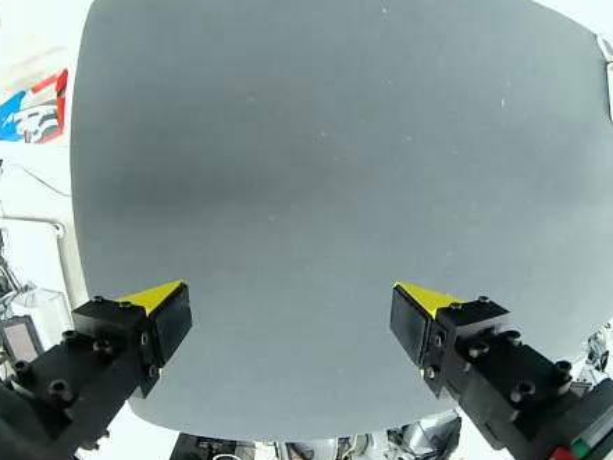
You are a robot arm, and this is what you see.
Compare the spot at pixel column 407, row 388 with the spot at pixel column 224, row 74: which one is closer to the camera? The spot at pixel column 224, row 74 is nearer the lens.
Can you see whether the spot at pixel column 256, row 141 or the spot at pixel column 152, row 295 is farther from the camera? The spot at pixel column 256, row 141 is the farther one.
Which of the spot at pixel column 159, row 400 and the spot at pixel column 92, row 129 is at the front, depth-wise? Going with the spot at pixel column 92, row 129.
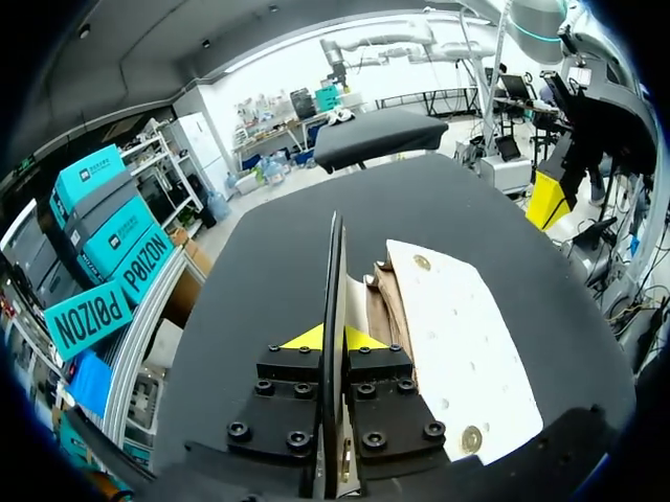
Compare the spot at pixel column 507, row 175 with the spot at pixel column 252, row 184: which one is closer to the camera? The spot at pixel column 507, row 175 is nearer the lens.
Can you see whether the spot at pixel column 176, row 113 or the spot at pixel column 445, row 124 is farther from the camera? The spot at pixel column 176, row 113 is the farther one.
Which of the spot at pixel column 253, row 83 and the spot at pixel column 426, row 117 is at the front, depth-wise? Going with the spot at pixel column 426, row 117.
